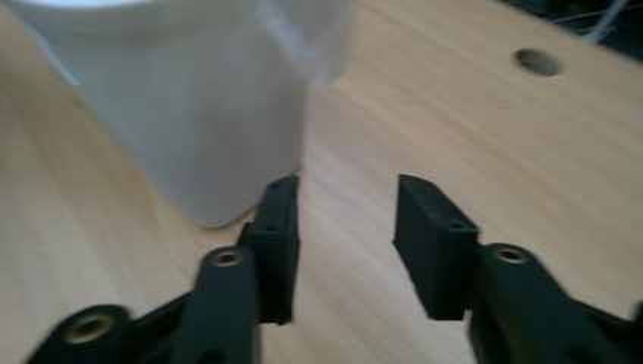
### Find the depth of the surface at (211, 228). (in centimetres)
22.3 centimeters

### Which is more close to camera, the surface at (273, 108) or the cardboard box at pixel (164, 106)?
no cardboard box in this image

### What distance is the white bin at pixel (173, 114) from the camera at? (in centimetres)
14.5 centimeters

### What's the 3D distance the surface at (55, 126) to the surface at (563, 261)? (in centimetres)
40.0 centimeters

